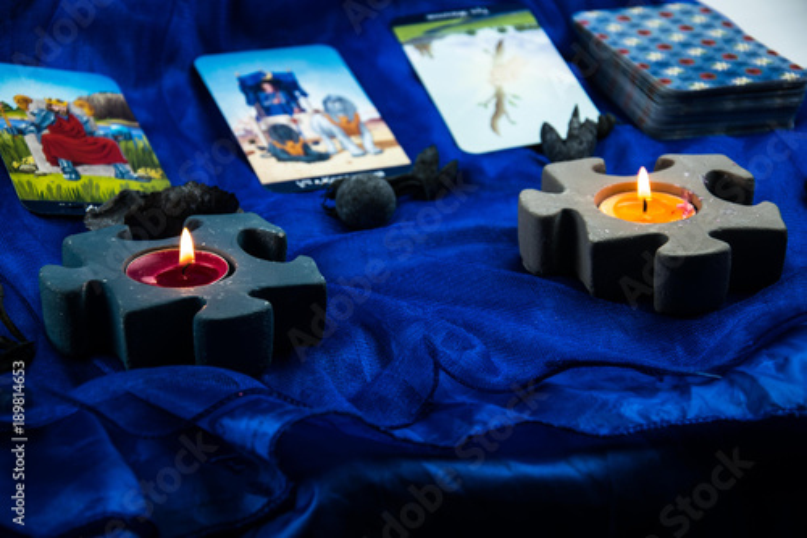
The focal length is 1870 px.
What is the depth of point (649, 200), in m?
0.757
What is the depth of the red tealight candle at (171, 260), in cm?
71.3
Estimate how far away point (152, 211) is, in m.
0.752
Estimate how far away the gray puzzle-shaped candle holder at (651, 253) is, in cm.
73.8
